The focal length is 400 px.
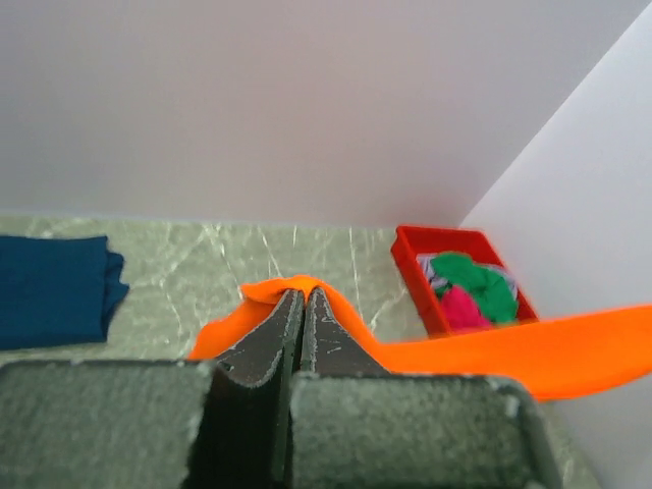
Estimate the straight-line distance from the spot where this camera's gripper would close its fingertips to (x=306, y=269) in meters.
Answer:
0.726

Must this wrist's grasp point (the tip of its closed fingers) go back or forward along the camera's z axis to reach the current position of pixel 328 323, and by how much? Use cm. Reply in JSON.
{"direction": "back", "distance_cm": 4.6}

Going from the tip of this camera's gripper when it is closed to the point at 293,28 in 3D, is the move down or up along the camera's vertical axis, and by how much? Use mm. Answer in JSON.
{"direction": "up", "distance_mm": 351}

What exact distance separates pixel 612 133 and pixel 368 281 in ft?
1.932

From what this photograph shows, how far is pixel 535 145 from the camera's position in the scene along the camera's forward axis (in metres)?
0.953

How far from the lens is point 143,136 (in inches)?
26.36

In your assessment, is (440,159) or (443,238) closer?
(440,159)

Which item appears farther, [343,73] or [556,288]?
[556,288]

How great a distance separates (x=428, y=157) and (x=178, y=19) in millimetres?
577

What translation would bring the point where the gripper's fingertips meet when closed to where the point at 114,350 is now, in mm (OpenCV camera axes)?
(-321, 144, 467)

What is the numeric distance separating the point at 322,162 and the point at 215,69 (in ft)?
0.937

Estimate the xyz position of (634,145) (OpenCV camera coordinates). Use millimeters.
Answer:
(605, -199, 770)

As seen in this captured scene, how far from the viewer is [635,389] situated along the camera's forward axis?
0.764 m

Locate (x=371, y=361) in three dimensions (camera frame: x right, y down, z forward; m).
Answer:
(0.009, 0.022, 0.078)

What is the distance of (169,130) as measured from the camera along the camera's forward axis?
67.7 cm

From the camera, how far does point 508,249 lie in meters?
1.019

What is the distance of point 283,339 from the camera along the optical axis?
0.092 meters

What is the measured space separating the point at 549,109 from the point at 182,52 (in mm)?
785

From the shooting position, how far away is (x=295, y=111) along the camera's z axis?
71.7 centimetres

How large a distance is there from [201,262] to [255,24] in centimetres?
43.4

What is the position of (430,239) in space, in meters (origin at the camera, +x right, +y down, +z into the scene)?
(0.273, -0.018, 1.030)

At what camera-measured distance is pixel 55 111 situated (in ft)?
1.961

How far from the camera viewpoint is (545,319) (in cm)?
92.7

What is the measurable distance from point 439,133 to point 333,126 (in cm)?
25.0

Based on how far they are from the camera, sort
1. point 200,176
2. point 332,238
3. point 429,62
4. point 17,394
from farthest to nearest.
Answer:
point 332,238, point 200,176, point 429,62, point 17,394

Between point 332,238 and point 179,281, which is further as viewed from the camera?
point 332,238

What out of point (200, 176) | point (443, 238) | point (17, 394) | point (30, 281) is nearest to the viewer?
point (17, 394)
